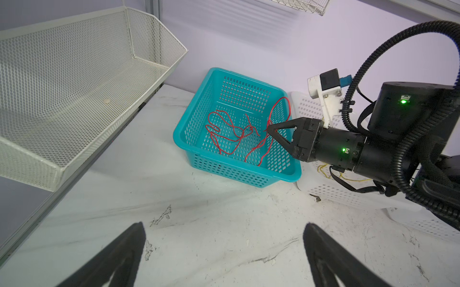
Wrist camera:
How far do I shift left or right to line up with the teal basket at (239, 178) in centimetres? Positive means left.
-3.4
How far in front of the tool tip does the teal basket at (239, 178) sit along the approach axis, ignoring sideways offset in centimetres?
23.4
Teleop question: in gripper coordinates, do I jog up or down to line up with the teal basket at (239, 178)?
down
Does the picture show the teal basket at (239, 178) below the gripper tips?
no
